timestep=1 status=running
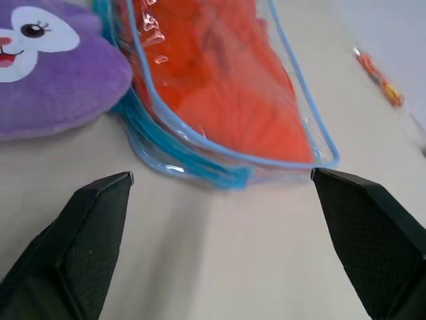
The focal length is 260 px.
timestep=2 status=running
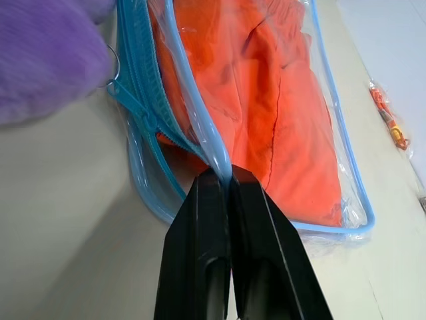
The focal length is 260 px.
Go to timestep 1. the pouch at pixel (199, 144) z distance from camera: 5.7 in
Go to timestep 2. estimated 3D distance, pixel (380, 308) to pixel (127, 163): 8.1 in
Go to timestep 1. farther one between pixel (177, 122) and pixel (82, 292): Pixel (177, 122)
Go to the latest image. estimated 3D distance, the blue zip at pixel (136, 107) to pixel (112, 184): 1.2 in
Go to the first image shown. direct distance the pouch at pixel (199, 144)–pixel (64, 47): 3.1 in
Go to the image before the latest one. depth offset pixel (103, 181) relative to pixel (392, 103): -17.1 in
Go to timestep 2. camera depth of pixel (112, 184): 4.0 in
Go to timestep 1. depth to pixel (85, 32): 5.0 in
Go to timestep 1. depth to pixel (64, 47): 4.5 in
